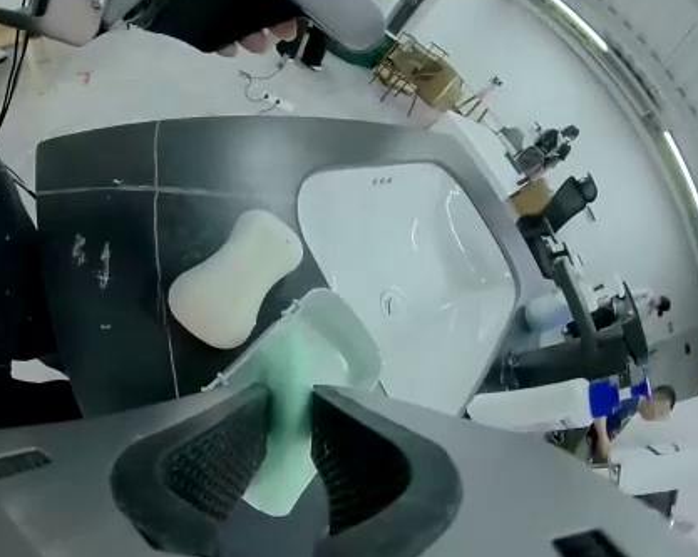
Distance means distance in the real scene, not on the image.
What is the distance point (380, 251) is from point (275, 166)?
10.31 inches

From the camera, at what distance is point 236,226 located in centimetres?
14.8

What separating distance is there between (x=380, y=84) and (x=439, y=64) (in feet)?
2.509

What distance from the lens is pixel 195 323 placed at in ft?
0.379

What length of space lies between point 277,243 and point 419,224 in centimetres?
39.6

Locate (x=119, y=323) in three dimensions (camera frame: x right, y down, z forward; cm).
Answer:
(-12.7, 2.8, 10.6)

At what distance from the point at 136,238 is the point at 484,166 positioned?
2.015 m

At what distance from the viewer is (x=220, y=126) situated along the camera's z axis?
195mm

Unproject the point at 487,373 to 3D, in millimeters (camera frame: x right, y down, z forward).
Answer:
(179, 120, 309)

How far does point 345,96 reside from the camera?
2.086 meters

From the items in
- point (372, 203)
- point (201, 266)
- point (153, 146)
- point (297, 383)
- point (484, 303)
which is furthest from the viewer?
point (484, 303)

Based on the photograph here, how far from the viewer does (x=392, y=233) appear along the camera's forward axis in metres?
0.450

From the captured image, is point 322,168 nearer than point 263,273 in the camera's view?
No

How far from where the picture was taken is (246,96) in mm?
1344

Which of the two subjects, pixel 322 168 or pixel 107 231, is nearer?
pixel 107 231

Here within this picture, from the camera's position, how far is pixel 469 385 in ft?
0.941

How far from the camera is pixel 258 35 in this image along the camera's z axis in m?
0.099

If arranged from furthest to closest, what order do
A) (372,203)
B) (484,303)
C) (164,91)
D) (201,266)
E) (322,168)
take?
(164,91) > (484,303) > (372,203) > (322,168) > (201,266)

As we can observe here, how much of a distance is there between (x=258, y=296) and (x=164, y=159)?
0.457 ft

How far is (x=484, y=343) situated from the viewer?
357mm

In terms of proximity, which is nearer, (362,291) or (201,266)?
(201,266)

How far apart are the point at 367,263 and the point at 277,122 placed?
256 mm

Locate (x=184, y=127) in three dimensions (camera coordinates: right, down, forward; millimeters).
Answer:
(-140, -135, 172)
